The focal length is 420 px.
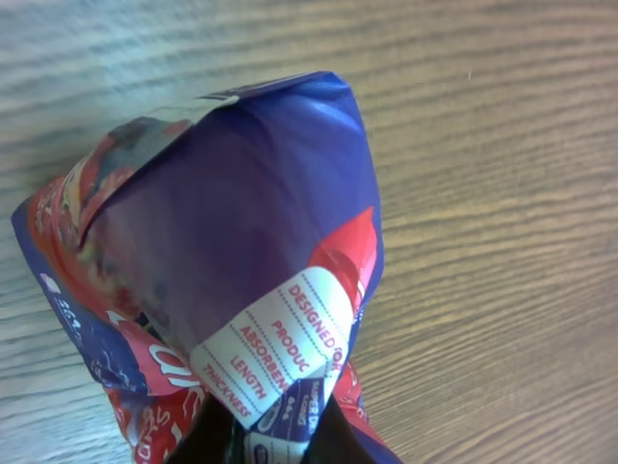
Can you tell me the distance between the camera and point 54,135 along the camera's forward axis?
0.155 meters

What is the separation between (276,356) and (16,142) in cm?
14.5

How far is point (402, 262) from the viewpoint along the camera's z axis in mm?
248

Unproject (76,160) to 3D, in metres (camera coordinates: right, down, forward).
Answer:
(-0.094, -0.029, 0.160)

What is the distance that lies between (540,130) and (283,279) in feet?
0.879

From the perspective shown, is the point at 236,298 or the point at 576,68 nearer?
the point at 236,298

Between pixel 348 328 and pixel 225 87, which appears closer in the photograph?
pixel 348 328

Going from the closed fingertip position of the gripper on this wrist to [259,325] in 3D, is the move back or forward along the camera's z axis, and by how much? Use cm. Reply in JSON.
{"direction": "back", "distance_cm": 2.7}

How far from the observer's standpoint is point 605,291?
1.131 feet

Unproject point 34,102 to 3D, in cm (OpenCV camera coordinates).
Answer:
(-10.6, -5.0, 15.0)

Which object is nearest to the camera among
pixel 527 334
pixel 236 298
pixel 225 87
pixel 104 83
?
pixel 236 298

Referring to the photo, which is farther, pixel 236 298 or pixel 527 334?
pixel 527 334

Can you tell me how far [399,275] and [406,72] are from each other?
111 mm

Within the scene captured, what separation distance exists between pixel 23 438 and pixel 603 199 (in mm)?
386

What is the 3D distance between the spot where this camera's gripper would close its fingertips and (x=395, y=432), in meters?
0.210

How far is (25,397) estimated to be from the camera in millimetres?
167

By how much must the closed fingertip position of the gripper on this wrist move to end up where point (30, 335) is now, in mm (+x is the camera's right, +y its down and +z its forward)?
(-107, 9, 69)

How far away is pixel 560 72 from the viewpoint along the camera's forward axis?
0.912ft

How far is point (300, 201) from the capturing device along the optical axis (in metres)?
0.072

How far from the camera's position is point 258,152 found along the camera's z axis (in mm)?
71

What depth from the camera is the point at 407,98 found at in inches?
8.98

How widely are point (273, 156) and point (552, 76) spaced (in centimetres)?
27.1

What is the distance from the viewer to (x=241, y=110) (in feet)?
0.242

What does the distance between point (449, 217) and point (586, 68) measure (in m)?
0.141

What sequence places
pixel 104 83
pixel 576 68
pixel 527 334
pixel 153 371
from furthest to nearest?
pixel 527 334, pixel 576 68, pixel 104 83, pixel 153 371

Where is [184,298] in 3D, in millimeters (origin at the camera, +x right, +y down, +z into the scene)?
(-21, 11, 68)

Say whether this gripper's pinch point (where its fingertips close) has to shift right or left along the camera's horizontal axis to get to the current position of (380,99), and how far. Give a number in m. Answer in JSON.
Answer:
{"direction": "right", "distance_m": 0.046}
